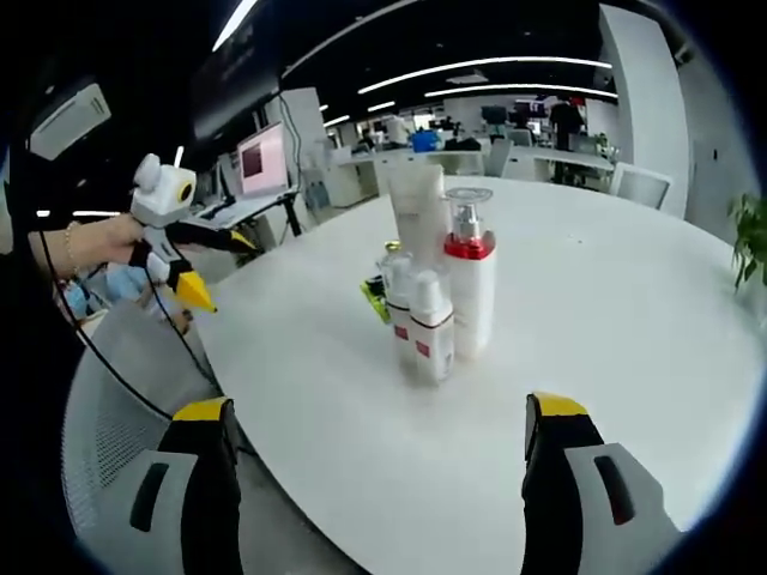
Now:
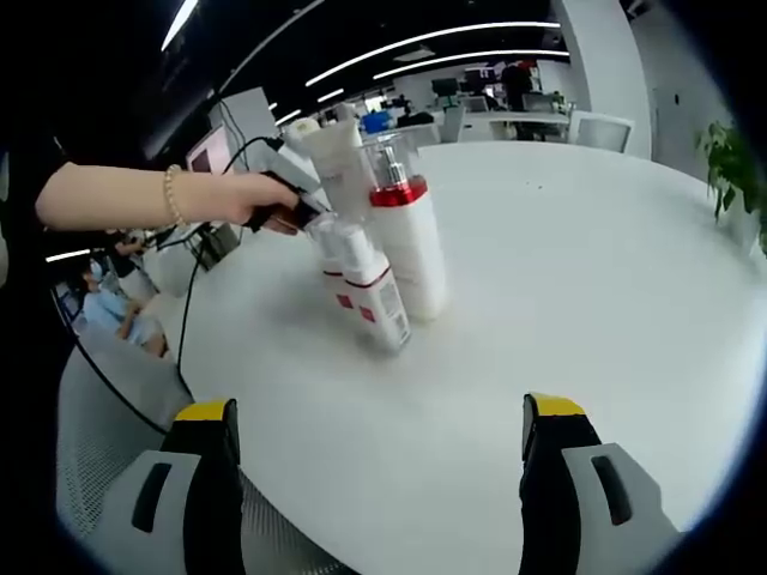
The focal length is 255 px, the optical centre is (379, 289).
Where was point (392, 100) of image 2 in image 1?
[440, 120]
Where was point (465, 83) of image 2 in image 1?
[514, 113]
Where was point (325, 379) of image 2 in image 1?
[367, 398]
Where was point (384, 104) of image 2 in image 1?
[432, 124]
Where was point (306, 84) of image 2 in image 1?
[358, 91]
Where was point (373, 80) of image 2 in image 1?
[424, 98]
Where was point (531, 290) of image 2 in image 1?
[560, 345]
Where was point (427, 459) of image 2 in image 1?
[453, 481]
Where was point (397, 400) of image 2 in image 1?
[433, 428]
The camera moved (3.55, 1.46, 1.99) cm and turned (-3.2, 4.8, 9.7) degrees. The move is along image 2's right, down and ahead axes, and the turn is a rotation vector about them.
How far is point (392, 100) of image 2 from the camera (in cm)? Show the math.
Same point in image 1: (440, 120)
Lens distortion: too large to triangulate
Depth ≈ 401.5 cm
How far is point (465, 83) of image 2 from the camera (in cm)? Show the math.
Same point in image 1: (514, 113)
Lens distortion: too large to triangulate
Depth ≈ 335.3 cm
